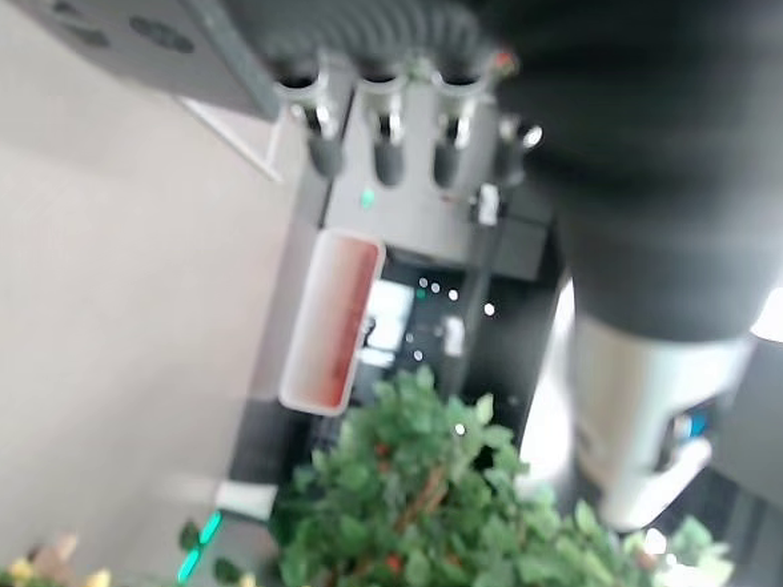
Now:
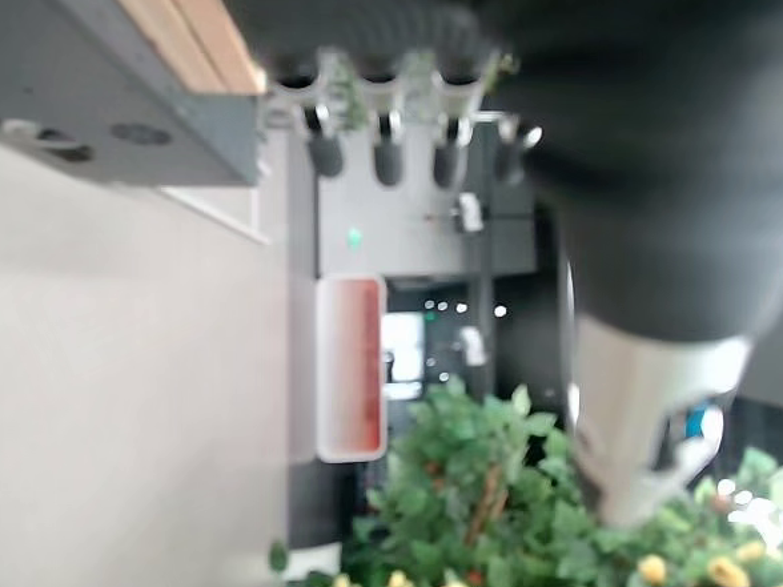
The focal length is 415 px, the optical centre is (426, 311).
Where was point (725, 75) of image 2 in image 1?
on the gripper
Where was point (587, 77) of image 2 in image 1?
on the gripper
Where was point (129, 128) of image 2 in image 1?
[151, 25]
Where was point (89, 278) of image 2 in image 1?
[77, 172]
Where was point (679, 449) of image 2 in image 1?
on the gripper
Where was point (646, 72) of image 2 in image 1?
on the gripper
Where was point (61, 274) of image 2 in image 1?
[47, 161]
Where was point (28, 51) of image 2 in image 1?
out of view
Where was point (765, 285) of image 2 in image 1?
on the gripper
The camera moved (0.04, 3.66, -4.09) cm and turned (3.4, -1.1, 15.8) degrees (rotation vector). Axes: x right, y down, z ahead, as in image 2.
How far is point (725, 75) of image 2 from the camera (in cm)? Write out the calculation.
Same point in image 1: it moves with the camera, so can't triangulate
Depth by eye: about 6.2 cm
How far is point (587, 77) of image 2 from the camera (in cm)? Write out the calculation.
Same point in image 1: it moves with the camera, so can't triangulate
Depth by eye: about 6.8 cm
